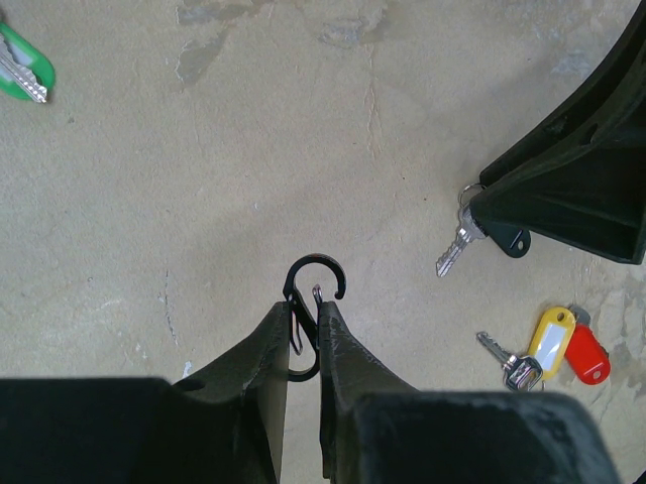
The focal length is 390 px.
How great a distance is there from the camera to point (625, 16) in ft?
0.872

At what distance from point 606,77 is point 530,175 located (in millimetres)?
47

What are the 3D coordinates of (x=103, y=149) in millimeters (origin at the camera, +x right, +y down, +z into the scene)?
(-103, -44, 178)

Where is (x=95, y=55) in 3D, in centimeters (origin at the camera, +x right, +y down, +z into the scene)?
(-10.6, -8.6, 17.6)

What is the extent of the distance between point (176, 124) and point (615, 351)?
315mm

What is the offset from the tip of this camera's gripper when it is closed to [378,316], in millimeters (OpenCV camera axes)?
(36, 15, 71)

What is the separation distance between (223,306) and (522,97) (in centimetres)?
21.8

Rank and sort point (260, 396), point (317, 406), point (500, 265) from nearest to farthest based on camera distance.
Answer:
point (260, 396) < point (317, 406) < point (500, 265)

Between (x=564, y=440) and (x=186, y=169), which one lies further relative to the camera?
(x=186, y=169)

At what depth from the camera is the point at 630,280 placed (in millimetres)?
273

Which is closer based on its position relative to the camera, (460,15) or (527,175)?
(527,175)

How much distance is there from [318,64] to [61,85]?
4.77 inches

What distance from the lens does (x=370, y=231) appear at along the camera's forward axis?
0.711ft

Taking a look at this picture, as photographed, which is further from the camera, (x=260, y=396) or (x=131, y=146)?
(x=131, y=146)

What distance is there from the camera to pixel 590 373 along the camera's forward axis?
25.7 centimetres

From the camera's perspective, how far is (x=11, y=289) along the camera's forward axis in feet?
0.556

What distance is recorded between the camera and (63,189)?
174mm

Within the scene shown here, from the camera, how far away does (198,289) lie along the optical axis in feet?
0.629

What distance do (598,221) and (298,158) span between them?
14.6 centimetres

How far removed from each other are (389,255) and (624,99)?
12.4cm

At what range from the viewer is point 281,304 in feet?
0.458

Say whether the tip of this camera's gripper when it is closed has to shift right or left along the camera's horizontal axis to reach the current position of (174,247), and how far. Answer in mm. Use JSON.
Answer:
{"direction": "left", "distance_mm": 66}

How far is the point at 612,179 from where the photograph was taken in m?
0.160

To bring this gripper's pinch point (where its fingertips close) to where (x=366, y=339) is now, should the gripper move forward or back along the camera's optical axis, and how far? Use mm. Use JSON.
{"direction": "forward", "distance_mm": 69}

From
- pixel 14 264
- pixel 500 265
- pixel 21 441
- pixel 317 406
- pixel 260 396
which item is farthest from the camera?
pixel 500 265

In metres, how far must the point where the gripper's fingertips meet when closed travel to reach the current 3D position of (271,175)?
0.082

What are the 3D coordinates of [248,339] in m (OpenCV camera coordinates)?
(-0.021, 0.025, 0.103)
